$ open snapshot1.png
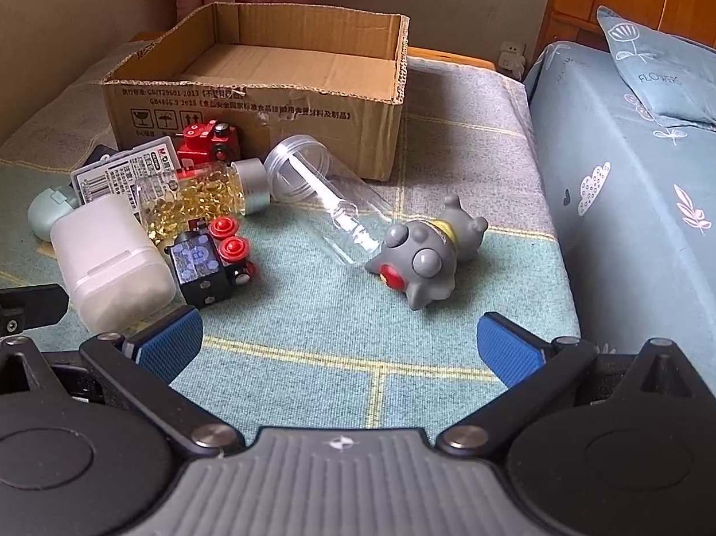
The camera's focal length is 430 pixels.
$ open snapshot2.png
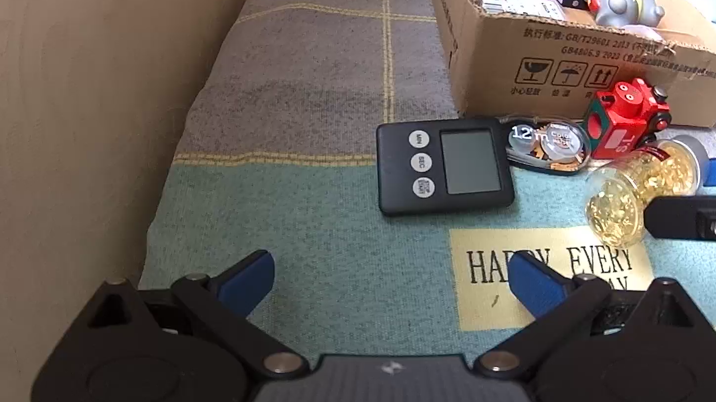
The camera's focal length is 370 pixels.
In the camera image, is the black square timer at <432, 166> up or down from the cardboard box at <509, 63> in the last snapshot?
Down.

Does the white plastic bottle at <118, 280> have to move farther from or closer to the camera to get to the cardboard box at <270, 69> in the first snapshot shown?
Farther.

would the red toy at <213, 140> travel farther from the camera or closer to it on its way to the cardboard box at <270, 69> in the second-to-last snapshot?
Farther.

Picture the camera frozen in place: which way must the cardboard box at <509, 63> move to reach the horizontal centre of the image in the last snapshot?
Left.

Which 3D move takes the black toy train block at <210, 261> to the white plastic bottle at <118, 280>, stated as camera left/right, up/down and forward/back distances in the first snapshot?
4.8 centimeters left / 0.9 centimeters down / 3.0 centimeters back.

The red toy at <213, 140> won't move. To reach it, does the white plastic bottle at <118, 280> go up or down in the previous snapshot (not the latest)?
Up.

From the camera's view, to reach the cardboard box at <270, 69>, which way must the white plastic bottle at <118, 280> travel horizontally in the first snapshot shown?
Right.

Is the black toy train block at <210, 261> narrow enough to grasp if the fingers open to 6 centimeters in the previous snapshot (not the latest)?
Yes.

